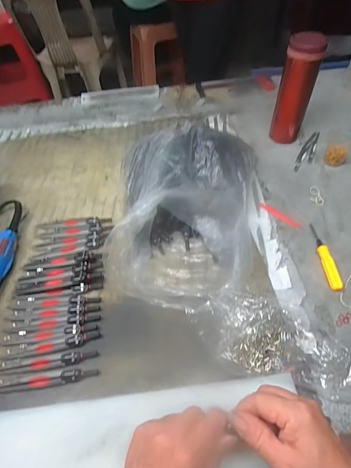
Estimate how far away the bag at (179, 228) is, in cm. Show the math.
Edge pixels: (189, 126), (188, 309)
Real size across the view ≈ 28.5 cm
Size in pixels = √((189 − 188)² + (309 − 126)²) = 183 px
Focal length ≈ 300 px
Distance from the camera = focal length × real size ÷ size in pixels = 300 × 28.5 ÷ 183 = 46.7 cm
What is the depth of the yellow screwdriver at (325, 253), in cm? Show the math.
Edge pixels: (310, 223), (338, 291)
Real size across the view ≈ 10.9 cm
Size in pixels = √((338 − 310)² + (291 − 223)²) = 74 px
Distance from the camera = focal length × real size ÷ size in pixels = 300 × 10.9 ÷ 74 = 44.2 cm
